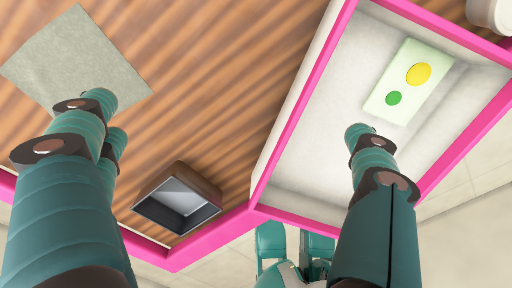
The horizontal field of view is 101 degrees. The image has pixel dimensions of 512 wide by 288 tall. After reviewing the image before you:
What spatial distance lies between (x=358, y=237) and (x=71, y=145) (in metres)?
0.09

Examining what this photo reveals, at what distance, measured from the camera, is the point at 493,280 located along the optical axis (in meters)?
1.35

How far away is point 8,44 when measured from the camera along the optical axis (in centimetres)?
27.5

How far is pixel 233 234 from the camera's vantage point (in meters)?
0.48

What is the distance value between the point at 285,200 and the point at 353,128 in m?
0.26

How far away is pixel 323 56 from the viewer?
21.8 cm

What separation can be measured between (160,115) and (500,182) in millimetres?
2364

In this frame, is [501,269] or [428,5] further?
[501,269]

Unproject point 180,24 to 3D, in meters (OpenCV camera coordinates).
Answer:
(-0.098, -0.155, 0.276)

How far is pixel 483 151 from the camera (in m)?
1.40

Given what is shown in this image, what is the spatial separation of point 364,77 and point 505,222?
206.3 cm

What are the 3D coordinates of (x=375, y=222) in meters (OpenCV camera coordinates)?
(0.036, 0.024, 0.064)

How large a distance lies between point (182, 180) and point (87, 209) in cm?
32.7

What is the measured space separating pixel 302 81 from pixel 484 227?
7.010 ft

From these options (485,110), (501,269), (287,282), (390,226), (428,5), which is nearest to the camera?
(390,226)

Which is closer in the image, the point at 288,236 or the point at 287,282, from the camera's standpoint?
the point at 287,282

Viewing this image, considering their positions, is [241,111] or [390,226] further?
[241,111]

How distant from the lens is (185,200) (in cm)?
44.8

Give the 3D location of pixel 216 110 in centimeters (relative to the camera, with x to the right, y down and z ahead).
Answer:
(-6.4, -5.4, 34.5)

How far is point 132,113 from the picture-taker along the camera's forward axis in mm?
338

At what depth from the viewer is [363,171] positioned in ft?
0.30

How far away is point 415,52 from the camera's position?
11.16 inches

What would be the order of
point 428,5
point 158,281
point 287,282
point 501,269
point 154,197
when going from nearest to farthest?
point 428,5
point 154,197
point 287,282
point 501,269
point 158,281
